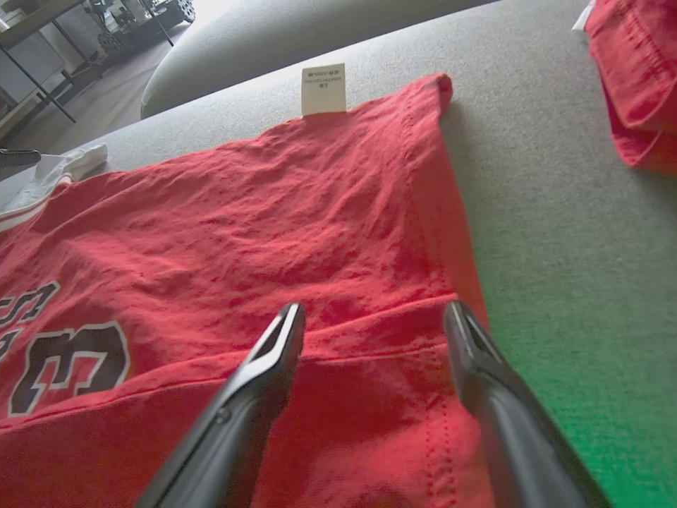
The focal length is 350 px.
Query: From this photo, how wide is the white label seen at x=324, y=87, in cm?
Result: My estimate is 2.5 cm.
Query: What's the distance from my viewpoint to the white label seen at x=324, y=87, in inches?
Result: The depth is 7.9 in.
